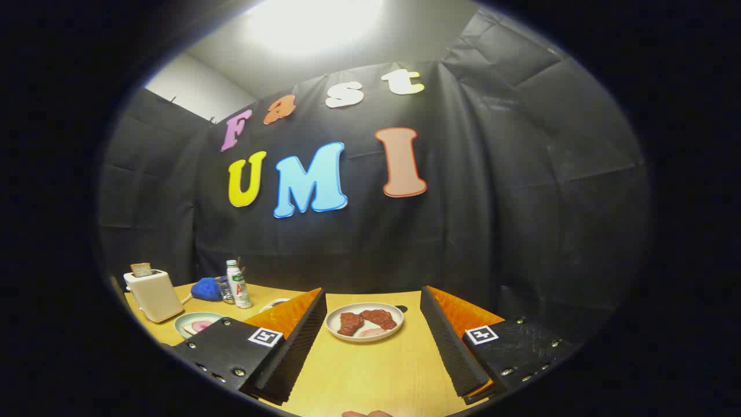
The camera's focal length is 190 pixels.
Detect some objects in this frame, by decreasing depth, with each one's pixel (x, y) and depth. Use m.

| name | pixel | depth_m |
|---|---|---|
| pink letter | [235, 125] | 0.877 |
| orange letter | [283, 106] | 0.807 |
| yellow letter | [238, 198] | 0.798 |
| yellow letter | [399, 80] | 0.694 |
| blue letter | [322, 175] | 0.690 |
| orange letter | [404, 180] | 0.648 |
| white bottle | [237, 285] | 0.457 |
| brown meat piece | [382, 318] | 0.417 |
| white plate | [332, 322] | 0.413 |
| brown meat piece | [350, 322] | 0.406 |

